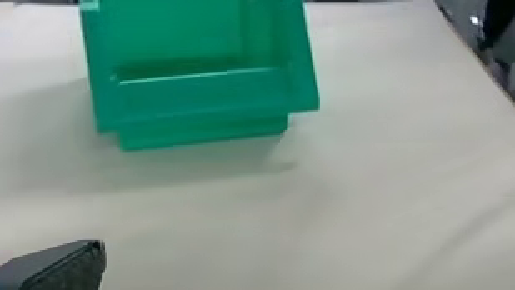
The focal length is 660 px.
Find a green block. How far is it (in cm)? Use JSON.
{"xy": [237, 35], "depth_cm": 46.9}
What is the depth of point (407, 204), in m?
0.336
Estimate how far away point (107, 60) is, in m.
0.355
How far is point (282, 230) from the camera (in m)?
0.313
